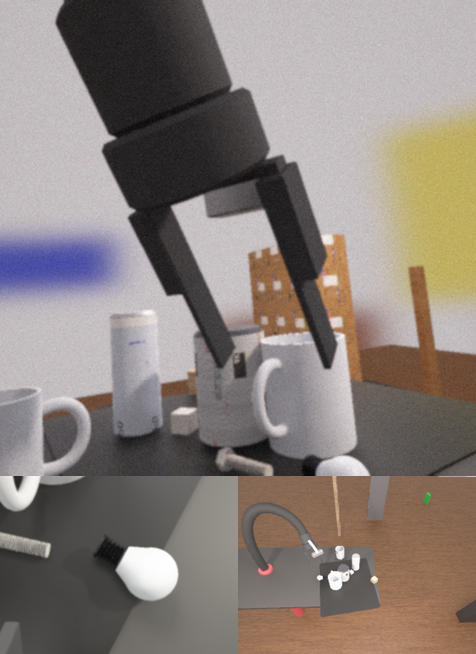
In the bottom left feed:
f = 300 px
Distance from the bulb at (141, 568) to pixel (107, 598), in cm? 3.9 centimetres.
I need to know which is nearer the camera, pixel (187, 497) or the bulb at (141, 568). The bulb at (141, 568).
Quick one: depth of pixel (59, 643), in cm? 19.2 centimetres.
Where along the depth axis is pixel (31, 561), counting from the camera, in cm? 19.9 centimetres.
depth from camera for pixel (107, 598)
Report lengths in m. 0.200 metres.
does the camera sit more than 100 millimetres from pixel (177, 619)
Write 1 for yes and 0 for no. 1
